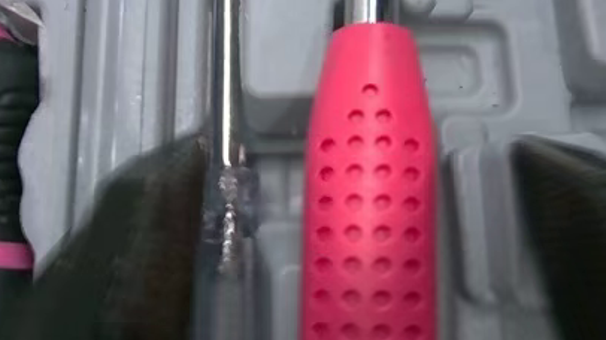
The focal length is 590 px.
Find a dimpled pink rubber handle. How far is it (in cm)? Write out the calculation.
Position in the image: (367, 321)
Endpoints: (304, 255), (434, 257)
Size in pixels = sqrt((434 - 304)^2 + (257 - 255)^2) = 130 px
Real size ≈ 2.0 cm
Distance = focal length * real size / size in pixels = 590 * 2.0 / 130 = 9.1 cm
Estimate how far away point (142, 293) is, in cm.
6.5
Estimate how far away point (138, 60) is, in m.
0.109
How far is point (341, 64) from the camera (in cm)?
9.8
